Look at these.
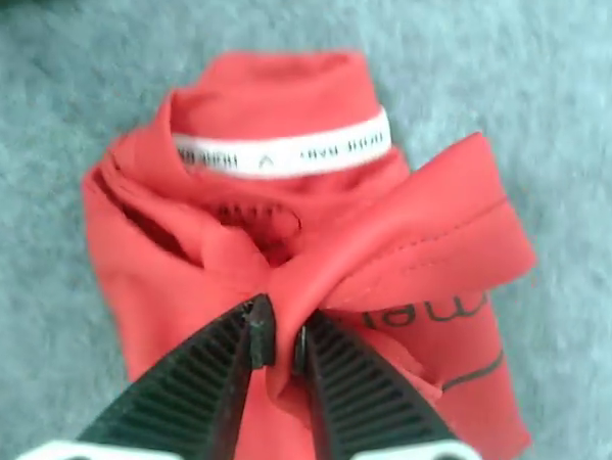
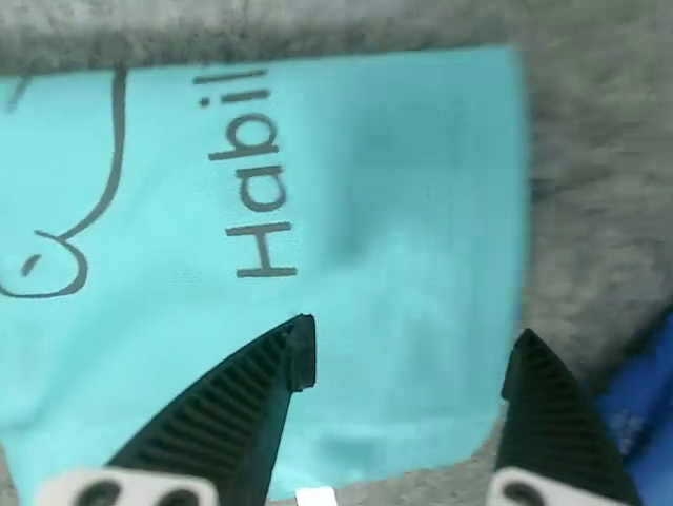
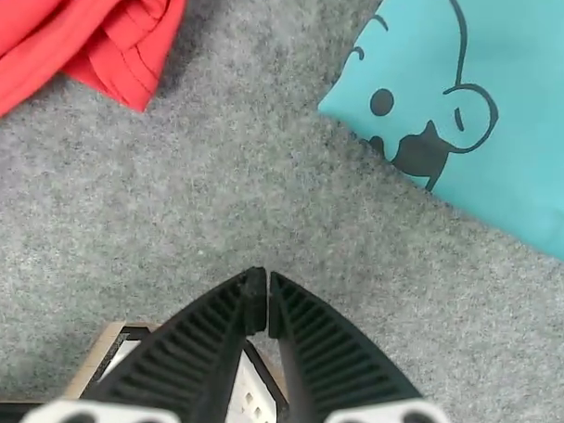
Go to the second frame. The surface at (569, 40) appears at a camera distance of 5in.
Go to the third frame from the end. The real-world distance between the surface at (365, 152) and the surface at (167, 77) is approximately 3in.
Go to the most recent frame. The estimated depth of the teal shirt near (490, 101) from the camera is 7in.
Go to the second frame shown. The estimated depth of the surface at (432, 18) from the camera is 5in.
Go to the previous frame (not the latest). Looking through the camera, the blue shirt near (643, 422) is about 6in away.
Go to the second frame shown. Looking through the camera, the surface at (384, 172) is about 5in away.
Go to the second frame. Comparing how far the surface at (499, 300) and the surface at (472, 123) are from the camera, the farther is the surface at (499, 300).
